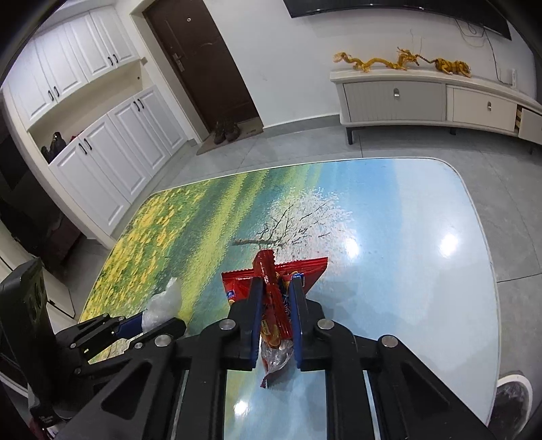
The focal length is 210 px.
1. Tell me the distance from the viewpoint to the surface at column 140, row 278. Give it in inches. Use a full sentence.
Along the camera's viewing axis, the surface at column 140, row 278 is 9.7 inches out.
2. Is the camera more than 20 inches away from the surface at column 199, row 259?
Nope
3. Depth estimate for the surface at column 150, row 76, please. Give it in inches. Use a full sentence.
In this image, the depth of the surface at column 150, row 76 is roughly 59.1 inches.
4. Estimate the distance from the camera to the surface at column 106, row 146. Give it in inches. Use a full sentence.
The surface at column 106, row 146 has a depth from the camera of 49.1 inches.
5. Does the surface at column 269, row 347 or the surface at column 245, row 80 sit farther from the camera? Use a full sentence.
Out of the surface at column 269, row 347 and the surface at column 245, row 80, the one further from the camera is the surface at column 245, row 80.
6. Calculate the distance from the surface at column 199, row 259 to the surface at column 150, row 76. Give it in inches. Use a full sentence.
The straight-line distance between the surface at column 199, row 259 and the surface at column 150, row 76 is 98.3 inches.
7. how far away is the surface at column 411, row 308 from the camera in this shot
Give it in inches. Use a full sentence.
The z-distance from the camera to the surface at column 411, row 308 is 4.6 inches.
